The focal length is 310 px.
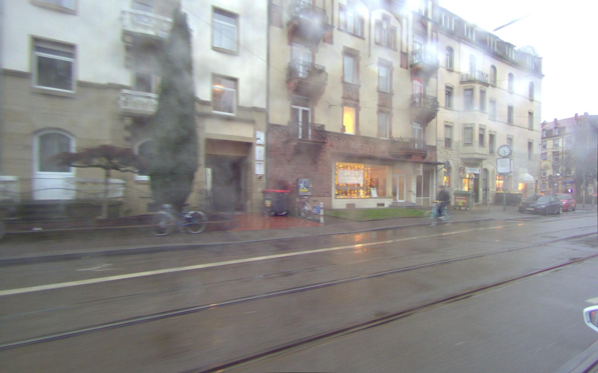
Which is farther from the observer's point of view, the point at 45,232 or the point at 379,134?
the point at 379,134

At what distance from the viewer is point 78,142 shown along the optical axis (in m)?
13.5

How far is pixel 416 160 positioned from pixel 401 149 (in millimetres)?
1843

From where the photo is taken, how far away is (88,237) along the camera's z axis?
8.54 m

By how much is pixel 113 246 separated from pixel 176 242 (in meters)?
1.47

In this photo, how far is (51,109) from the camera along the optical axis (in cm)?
1296

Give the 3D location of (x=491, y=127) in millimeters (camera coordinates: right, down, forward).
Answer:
(20046, -6222, 32345)

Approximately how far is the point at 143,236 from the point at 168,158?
8.37ft

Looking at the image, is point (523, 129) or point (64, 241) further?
point (523, 129)

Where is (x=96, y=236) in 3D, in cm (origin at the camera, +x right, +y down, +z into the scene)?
(-580, 130, 869)

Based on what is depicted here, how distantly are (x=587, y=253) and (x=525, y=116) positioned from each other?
37.1 metres

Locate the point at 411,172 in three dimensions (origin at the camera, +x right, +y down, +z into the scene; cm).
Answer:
(910, -129, 2530)

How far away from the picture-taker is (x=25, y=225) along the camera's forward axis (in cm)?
873

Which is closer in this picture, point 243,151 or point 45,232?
point 45,232

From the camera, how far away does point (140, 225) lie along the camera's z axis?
9372mm

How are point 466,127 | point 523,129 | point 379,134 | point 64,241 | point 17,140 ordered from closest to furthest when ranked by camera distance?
1. point 64,241
2. point 17,140
3. point 379,134
4. point 466,127
5. point 523,129

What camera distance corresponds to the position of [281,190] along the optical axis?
15.6 metres

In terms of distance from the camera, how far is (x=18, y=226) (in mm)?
8688

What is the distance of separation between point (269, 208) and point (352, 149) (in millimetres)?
8974

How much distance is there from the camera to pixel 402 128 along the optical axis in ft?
81.2

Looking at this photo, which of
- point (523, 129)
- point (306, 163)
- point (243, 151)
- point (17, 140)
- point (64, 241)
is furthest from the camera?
point (523, 129)

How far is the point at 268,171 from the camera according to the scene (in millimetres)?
18357

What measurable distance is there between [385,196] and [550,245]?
15185 mm
